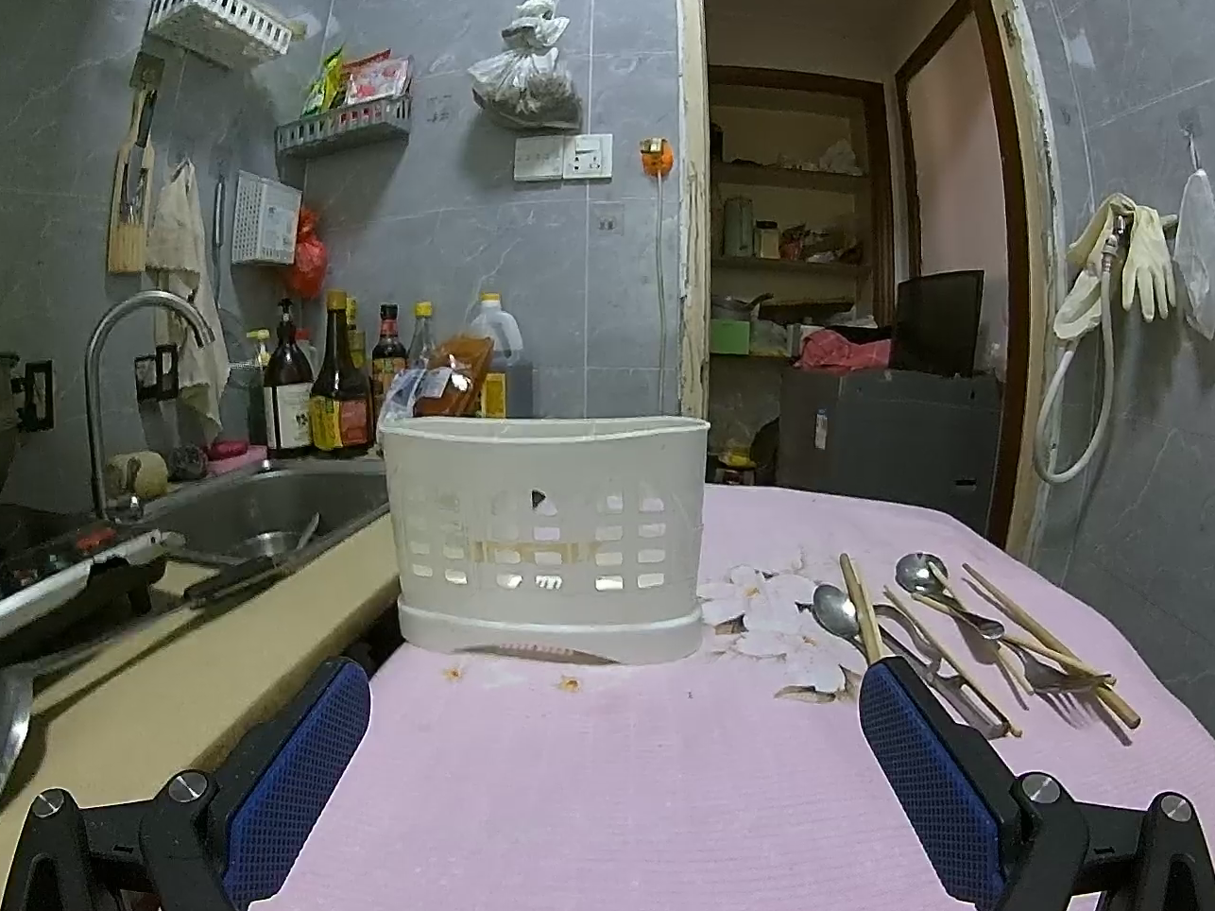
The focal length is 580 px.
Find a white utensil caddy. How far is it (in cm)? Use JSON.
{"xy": [547, 538], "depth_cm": 30.4}
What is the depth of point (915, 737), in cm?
8.2
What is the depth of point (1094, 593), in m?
0.827
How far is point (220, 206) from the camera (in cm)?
72.2
